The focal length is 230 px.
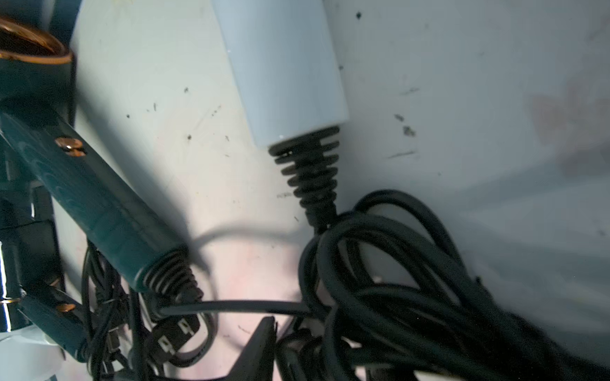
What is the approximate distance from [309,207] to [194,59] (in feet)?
0.32

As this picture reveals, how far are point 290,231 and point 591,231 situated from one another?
9.4 centimetres

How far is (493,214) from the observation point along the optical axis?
0.07 metres

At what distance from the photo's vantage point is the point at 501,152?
6.4 centimetres

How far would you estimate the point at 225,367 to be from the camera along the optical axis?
15.5cm

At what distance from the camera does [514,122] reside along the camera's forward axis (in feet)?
0.20

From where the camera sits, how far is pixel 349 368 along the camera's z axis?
0.06 meters

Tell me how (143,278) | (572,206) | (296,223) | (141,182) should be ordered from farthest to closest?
(141,182) > (143,278) > (296,223) > (572,206)

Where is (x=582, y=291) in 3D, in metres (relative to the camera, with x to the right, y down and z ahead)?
(0.073, 0.025, 0.060)

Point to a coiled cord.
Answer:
(392, 282)

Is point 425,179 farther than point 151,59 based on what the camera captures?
No

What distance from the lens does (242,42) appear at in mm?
71

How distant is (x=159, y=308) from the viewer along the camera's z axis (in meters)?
0.13

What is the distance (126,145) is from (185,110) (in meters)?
0.08

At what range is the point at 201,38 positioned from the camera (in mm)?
117

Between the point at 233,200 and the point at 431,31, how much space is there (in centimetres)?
10.5

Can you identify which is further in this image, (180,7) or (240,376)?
(180,7)

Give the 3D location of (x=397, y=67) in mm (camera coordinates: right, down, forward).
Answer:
(30, -36, 74)
